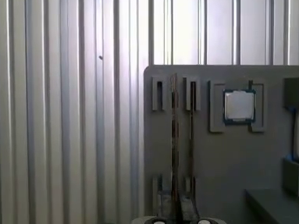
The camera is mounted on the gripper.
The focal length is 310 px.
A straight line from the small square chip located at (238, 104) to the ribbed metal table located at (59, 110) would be 20.1 cm long.
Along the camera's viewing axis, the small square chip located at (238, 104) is 33.7 cm out.
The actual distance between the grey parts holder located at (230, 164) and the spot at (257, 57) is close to 12.7 cm.
